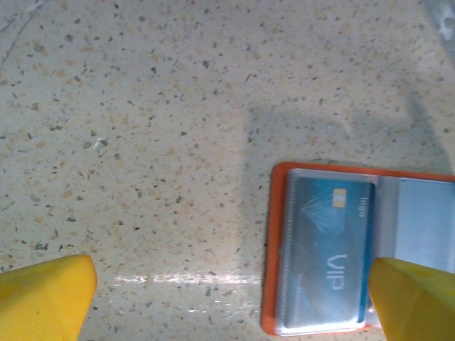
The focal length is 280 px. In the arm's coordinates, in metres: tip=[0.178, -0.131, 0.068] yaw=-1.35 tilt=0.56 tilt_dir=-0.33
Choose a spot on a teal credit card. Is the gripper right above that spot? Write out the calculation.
Teal credit card: pixel (325, 248)
Where the gripper would land: (198, 233)
Gap right in the picture ≈ 0.071 m
Gap up in the picture ≈ -0.011 m
Picture right, in the arm's axes = (cos(yaw), sin(yaw)) = (cos(-1.35), sin(-1.35)) = (0.219, -0.976)
Picture up, in the arm's axes = (-sin(yaw), cos(yaw)) = (0.976, 0.219)
Move = gap right · picture right + gap up · picture up = 0.071 · (0.219, -0.976) + (-0.011) · (0.976, 0.219) = (0.005, -0.072) m
Target = tip + move = (0.178, -0.131) + (0.005, -0.072) = (0.183, -0.203) m
Length of the move = √(0.005² + (-0.072)²) = 0.072 m
Lined up (within 0.02 m)? 0.072 ≥ 0.02, so no
